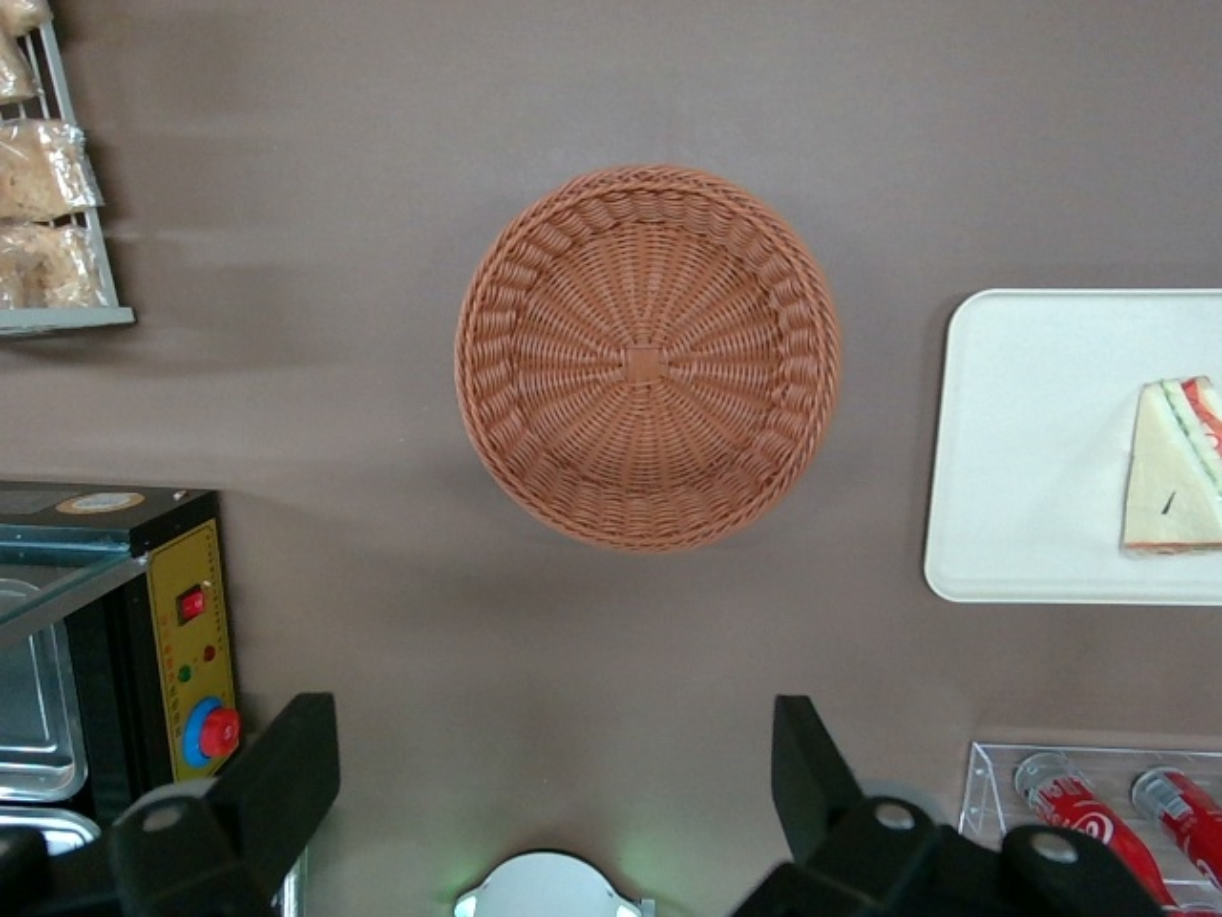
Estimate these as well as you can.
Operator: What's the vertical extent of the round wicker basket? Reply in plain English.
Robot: It stands 6.0cm high.
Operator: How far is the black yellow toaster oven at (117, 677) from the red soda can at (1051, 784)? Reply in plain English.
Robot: The distance is about 78.1cm.
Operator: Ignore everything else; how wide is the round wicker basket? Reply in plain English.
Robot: 28.9cm wide.
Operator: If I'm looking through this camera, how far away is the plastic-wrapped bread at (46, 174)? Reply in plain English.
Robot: It's 56.8cm away.
